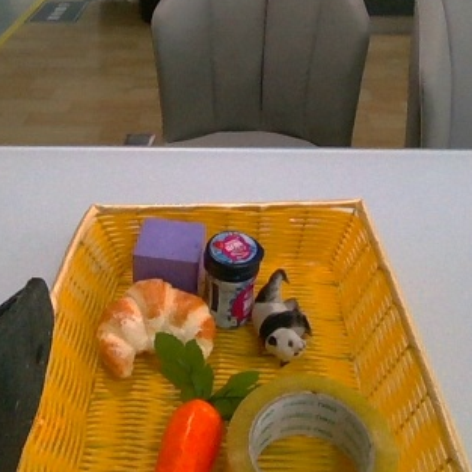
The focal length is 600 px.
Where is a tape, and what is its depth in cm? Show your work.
Position in the image: (305, 404)
Opposite edges: (226, 453), (395, 453)
Size in pixels = 395 - 226 = 169 px
Real size ≈ 10.6 cm
Depth = focal length * real size / size in pixels = 600 * 10.6 / 169 = 37.6 cm
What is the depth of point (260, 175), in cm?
78.0
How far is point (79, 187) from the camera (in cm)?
75.4
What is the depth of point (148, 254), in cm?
51.6
